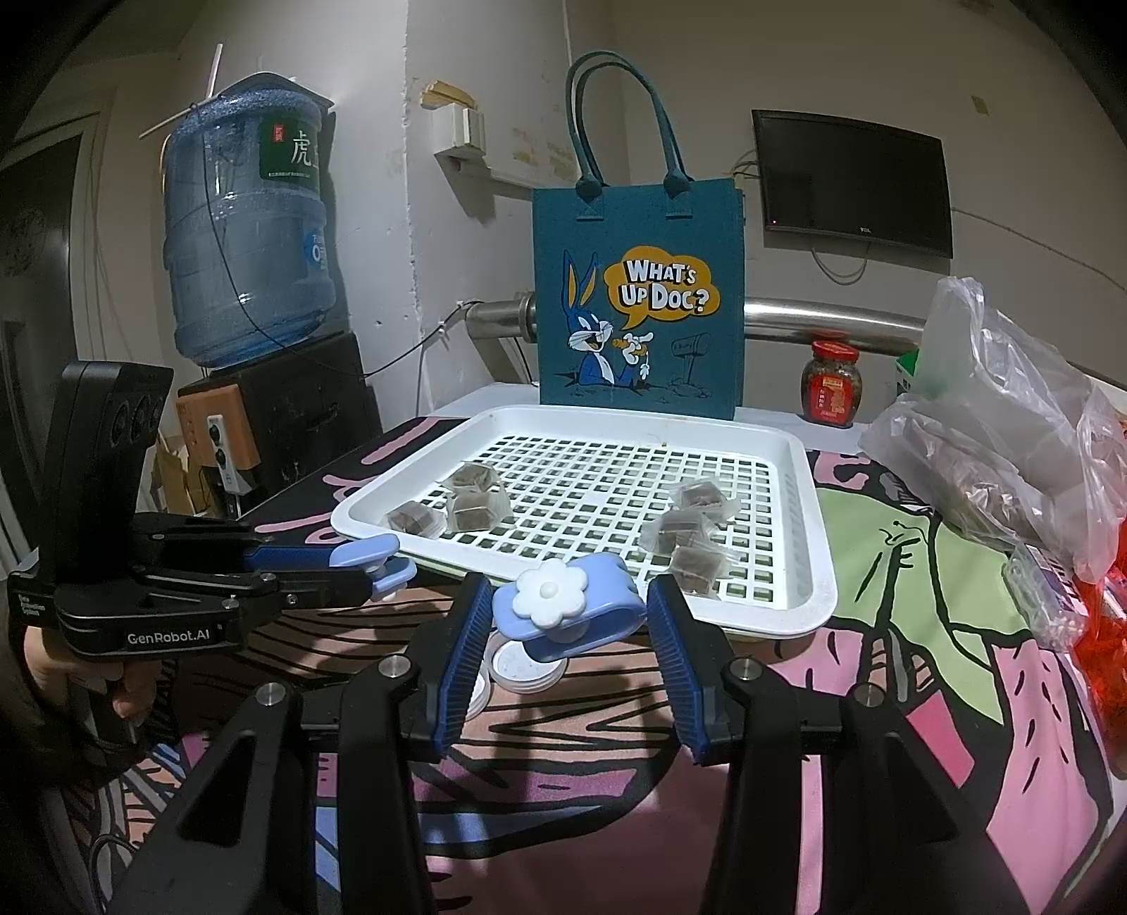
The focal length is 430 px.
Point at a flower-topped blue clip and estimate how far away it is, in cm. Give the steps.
Location: (561, 608)
Edge pixels: (500, 631), (633, 580)
Size in the image = √((633 - 500)² + (631 - 580)²) = 142 px
Physical size ≈ 4.0 cm
Depth = focal length × physical size / size in the image = 430 × 4.0 / 142 = 12.1 cm
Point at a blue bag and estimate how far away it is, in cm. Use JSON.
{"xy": [643, 264], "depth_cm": 47.1}
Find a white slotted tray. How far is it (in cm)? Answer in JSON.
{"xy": [584, 478], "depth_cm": 35.4}
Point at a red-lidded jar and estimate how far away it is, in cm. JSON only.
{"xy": [831, 379], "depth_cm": 44.6}
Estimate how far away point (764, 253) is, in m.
1.315
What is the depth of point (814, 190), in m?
1.075
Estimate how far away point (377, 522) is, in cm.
30.2
